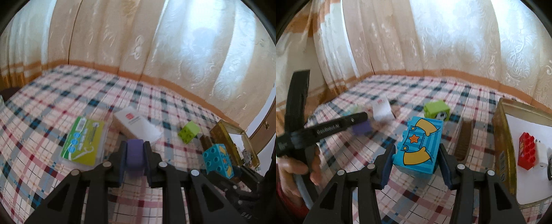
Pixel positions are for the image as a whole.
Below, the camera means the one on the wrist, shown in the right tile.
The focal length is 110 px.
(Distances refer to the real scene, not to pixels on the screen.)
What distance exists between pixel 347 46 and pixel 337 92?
2.111 feet

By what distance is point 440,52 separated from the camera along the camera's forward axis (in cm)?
30.7

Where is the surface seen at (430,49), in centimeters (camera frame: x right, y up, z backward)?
(5.1, 23.9, -30.6)

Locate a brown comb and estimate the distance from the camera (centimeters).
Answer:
(464, 138), 15.1 centimeters

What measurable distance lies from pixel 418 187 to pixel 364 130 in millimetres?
143

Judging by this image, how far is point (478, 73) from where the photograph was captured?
0.276m

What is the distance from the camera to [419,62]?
1.178ft

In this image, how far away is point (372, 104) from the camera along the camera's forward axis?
0.241 m

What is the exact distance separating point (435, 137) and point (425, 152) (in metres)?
0.019

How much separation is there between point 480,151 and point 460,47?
12.33 inches

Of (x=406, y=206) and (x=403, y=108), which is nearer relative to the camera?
(x=406, y=206)

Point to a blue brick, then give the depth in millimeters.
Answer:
(419, 143), 103 millimeters

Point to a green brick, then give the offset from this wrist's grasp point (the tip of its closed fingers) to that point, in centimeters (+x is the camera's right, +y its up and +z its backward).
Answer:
(437, 110), offset (3.8, 5.1, -5.5)

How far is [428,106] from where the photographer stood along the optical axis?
197 millimetres

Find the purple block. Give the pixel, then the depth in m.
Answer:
[362, 128], 0.186 m

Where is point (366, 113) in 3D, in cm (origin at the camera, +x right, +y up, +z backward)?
(-9.4, 1.0, -18.7)

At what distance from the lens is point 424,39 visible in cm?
28.2

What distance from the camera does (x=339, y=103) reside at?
353 mm

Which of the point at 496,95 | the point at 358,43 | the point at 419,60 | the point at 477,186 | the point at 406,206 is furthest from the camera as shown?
the point at 358,43

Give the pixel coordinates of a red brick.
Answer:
(526, 152)

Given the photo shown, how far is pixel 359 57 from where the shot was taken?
1.507ft

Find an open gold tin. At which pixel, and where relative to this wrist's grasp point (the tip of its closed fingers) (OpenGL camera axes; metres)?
(503, 138), offset (0.128, 0.008, 0.016)

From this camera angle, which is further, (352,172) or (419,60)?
(419,60)
